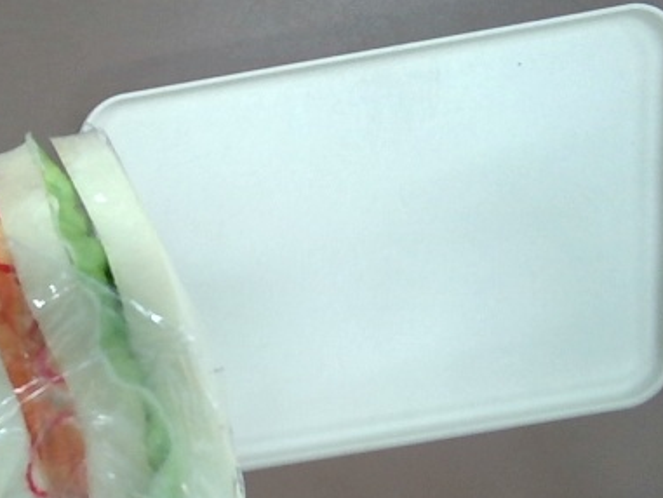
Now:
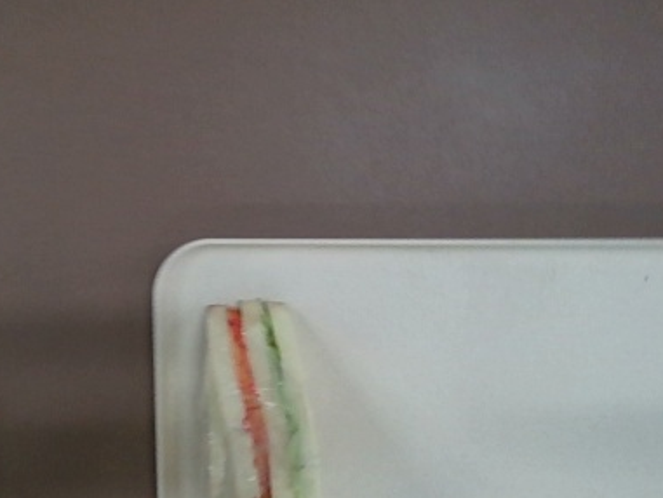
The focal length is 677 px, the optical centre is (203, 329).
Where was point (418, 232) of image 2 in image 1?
[311, 56]
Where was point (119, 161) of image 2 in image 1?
[23, 36]
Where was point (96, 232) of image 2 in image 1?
[15, 110]
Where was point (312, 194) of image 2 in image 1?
[209, 36]
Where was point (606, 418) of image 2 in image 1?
[505, 200]
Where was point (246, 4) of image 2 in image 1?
out of view
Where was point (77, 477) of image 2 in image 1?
hidden
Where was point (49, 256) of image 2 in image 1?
out of view
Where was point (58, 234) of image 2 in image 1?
out of view
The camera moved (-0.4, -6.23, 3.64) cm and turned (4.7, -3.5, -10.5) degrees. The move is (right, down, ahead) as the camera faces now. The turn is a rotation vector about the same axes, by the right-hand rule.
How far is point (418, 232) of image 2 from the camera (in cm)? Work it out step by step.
Match in image 1: (311, 56)
Lens distortion: small
Corrected for the turn = (311, 56) rotated by (-4.7, 3.5, 10.5) degrees = (393, 142)
Parallax in y = 142 - 232 = -90 px
Pixels from centre = 142 - 329 = -187 px
Depth = (focal length × move down - pixels from centre × move ahead) / parallax = (677 × (-6.23) - (-187) × 3.64) / (-90) = (-4217.71 - (-680.68)) / (-90) = -3537.03 / (-90) = 39.3 cm
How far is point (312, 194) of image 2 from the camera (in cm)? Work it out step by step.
Match in image 1: (209, 36)
Lens distortion: small
Corrected for the turn = (209, 36) rotated by (-4.7, 3.5, 10.5) degrees = (296, 108)
Parallax in y = 108 - 194 = -86 px
Pixels from centre = 108 - 329 = -221 px
Depth = (focal length × move down - pixels from centre × move ahead) / parallax = (677 × (-6.23) - (-221) × 3.64) / (-86) = (-4217.71 - (-804.44)) / (-86) = -3413.27 / (-86) = 39.7 cm
